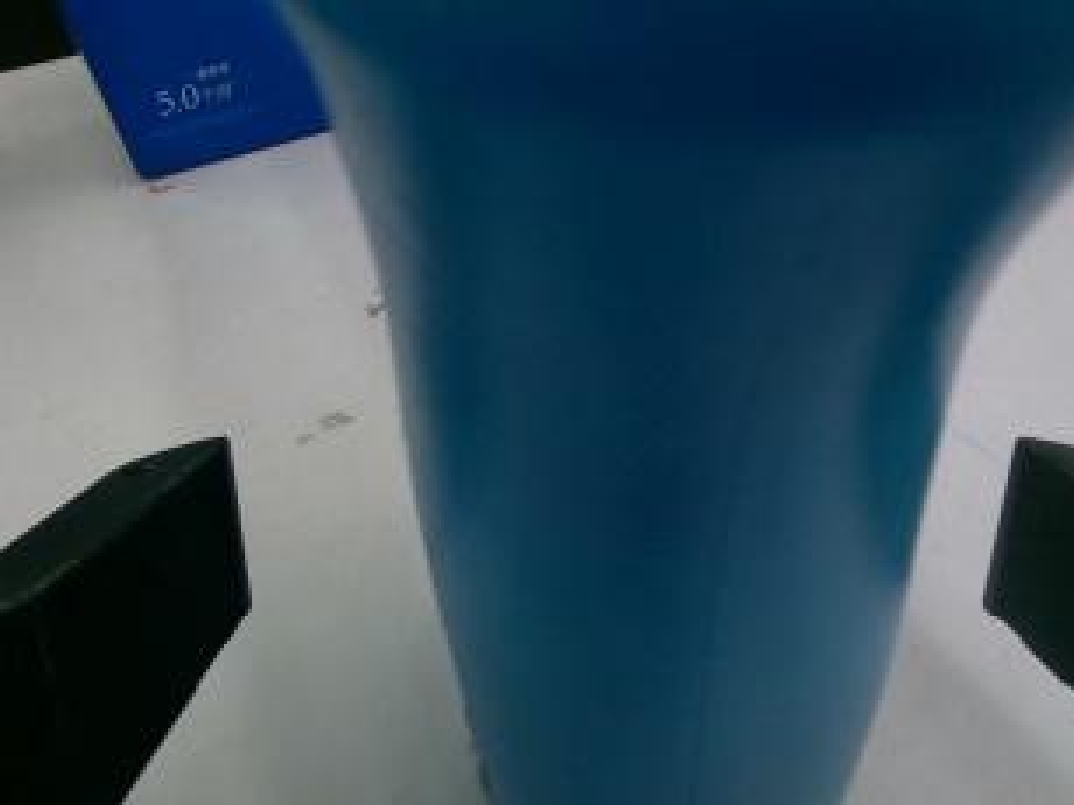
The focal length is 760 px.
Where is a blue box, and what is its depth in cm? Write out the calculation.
Position in the image: (197, 64)
Edges: (102, 91), (287, 39)
Apparent size = √((287 − 102)² + (91 − 39)²) = 192 px
Real size ≈ 7.9 cm
Depth = focal length × real size ÷ apparent size = 760 × 7.9 ÷ 192 = 31.3 cm
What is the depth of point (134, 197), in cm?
32.9
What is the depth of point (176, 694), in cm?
7.7
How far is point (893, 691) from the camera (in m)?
0.151
